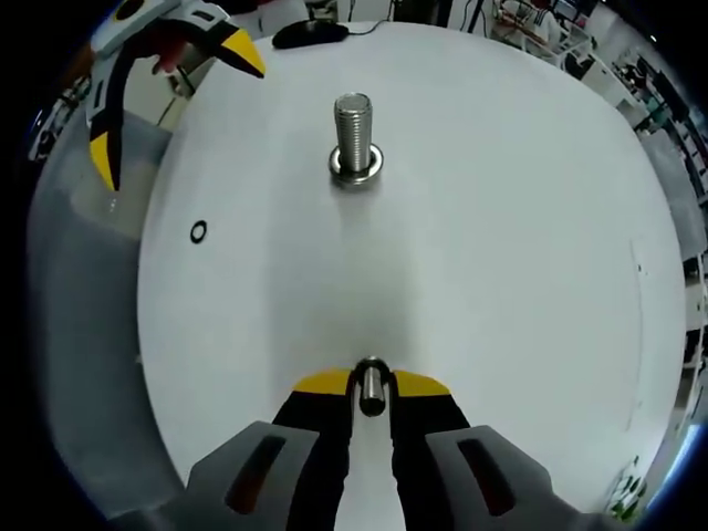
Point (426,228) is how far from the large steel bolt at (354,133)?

77 millimeters

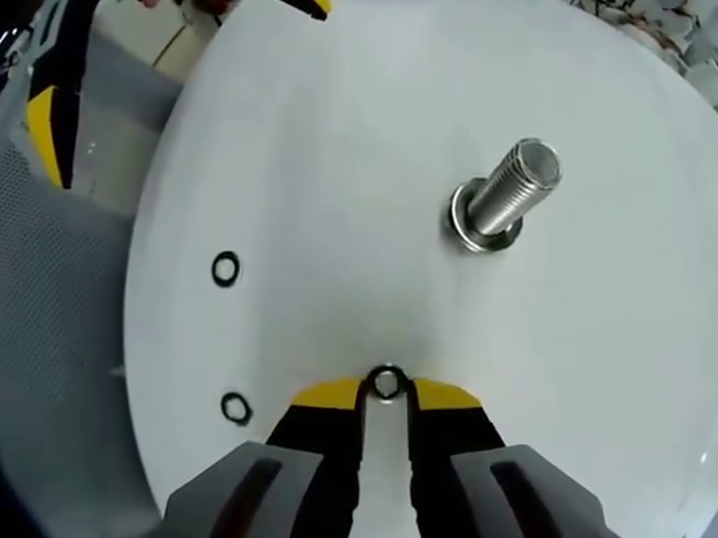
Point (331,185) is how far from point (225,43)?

204 millimeters

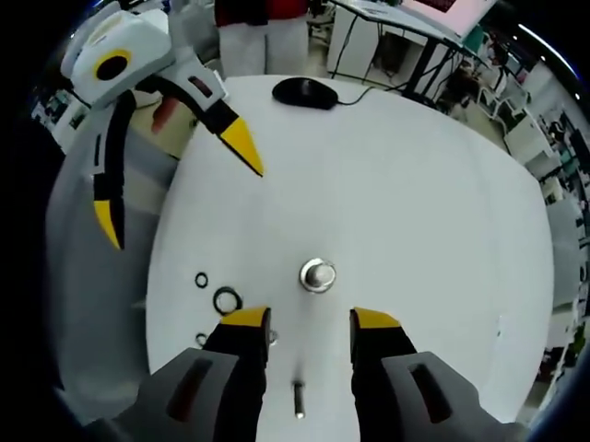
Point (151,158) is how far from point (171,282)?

175 millimeters

